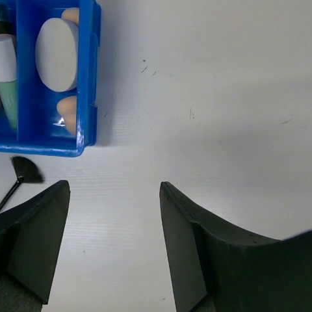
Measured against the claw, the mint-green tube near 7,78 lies left.
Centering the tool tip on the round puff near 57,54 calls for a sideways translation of 76 millimetres left.
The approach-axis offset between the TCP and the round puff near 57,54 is 211 millimetres.
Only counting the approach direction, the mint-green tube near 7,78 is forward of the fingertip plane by 182 millimetres.
